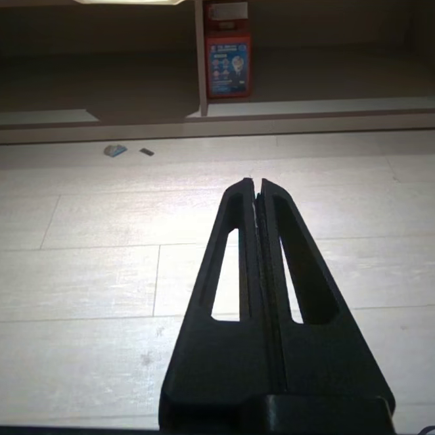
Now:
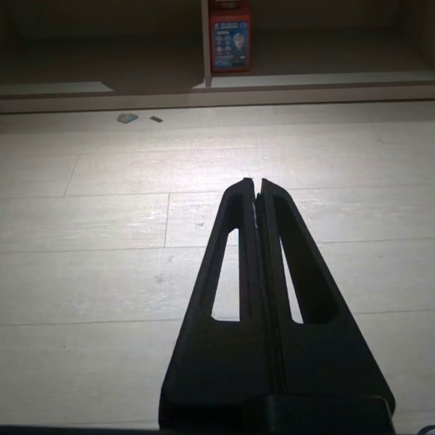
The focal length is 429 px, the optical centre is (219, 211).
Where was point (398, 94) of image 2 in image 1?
[414, 122]
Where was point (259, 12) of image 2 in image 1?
[260, 31]
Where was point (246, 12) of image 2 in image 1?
[246, 33]
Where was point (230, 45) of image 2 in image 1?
[228, 69]
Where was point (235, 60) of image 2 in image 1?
[234, 85]
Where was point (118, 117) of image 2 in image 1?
[105, 150]
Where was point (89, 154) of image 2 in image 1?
[71, 195]
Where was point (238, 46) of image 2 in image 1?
[237, 71]
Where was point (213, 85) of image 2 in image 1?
[209, 113]
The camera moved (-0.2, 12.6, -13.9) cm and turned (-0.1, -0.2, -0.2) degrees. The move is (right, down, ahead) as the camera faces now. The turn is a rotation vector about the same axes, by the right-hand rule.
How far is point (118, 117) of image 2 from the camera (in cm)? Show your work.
Match in image 1: (105, 150)
Lens distortion: small
With the camera's turn undone = (105, 150) rotated by (0.1, 0.2, 0.2) degrees = (107, 149)
Disparity in y = 149 - 117 = 32 px
Pixels from centre = 149 - 211 = -62 px
Depth = (focal length · move down - pixels from centre · move ahead) / disparity = (429 · 12.6 - (-62) · (-13.9)) / 32 = (5405.4 - 861.8) / 32 = 4543.6 / 32 = 142.0 cm
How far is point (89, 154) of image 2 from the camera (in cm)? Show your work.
Match in image 1: (71, 195)
Lens distortion: small
With the camera's turn undone = (71, 195) rotated by (0.1, 0.2, 0.2) degrees = (73, 194)
Disparity in y = 194 - 154 = 40 px
Pixels from centre = 194 - 211 = -17 px
Depth = (focal length · move down - pixels from centre · move ahead) / disparity = (429 · 12.6 - (-17) · (-13.9)) / 40 = (5405.4 - 236.3) / 40 = 5169.1 / 40 = 129.2 cm
